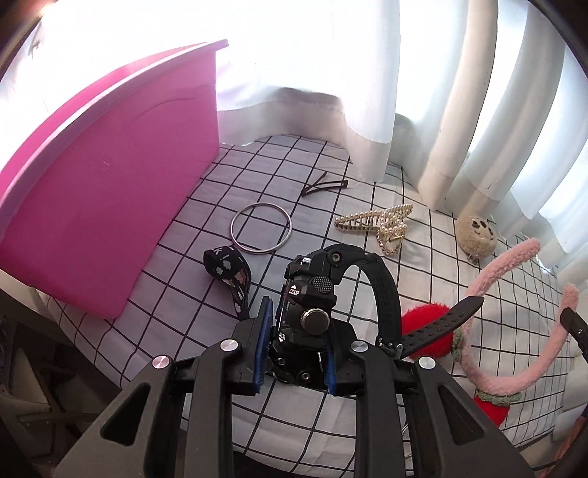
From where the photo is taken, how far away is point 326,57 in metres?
0.248

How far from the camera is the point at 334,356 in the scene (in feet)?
0.251

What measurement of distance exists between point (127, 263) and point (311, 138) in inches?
13.61

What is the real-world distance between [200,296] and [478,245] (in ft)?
1.139

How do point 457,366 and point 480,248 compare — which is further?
point 480,248

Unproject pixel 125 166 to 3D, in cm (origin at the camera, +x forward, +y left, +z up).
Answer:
(14.4, 14.4, 6.9)

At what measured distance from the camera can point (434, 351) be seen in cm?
17.4

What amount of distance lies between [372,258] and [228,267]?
149 millimetres

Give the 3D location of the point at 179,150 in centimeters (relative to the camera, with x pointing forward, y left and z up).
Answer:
(22.0, 13.3, 11.0)

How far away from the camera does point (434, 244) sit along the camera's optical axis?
0.264 meters

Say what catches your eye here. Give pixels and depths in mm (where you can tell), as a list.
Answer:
- silver bangle (262,227)
- black digital watch (316,298): 92 mm
- black hair clip (323,186): 302 mm
- pink box (96,221)
- black patterned band (230,274)

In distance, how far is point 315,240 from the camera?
25.5 cm

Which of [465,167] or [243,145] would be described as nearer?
[465,167]

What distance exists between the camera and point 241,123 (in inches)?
12.58

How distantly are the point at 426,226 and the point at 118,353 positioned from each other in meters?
0.414

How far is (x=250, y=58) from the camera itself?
23.4cm

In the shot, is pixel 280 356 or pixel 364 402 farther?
pixel 280 356

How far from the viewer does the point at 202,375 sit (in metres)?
0.061
